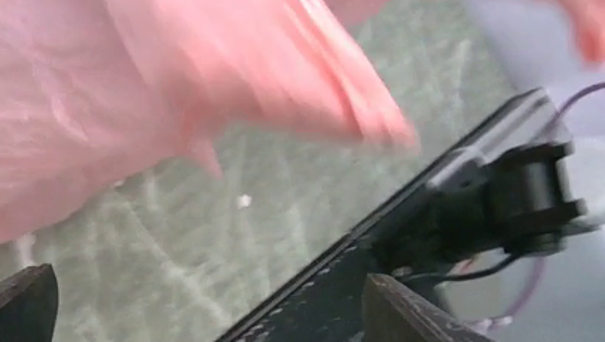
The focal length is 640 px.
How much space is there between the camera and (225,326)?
0.464 meters

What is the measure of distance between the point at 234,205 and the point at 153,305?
0.346ft

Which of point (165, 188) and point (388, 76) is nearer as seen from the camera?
point (165, 188)

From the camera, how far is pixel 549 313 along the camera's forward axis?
70.7cm

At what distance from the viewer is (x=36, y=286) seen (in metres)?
0.129

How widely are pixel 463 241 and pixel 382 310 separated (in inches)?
18.82

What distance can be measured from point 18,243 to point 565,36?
658 millimetres

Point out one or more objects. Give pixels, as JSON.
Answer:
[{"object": "bag", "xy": [54, 55]}]

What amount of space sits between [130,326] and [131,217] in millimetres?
76

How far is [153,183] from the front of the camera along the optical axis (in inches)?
18.20

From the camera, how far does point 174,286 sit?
449 millimetres

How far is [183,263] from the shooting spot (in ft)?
1.504

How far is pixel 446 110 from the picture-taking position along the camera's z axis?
2.320 feet

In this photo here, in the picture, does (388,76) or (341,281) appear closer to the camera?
(341,281)

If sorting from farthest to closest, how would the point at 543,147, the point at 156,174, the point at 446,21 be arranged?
1. the point at 446,21
2. the point at 543,147
3. the point at 156,174

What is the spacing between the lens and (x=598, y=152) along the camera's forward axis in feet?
1.632

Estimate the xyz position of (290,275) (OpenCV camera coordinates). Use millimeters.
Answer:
(-11, 85, 515)

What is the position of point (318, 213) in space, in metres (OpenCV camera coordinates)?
(0.012, 0.037, 0.552)
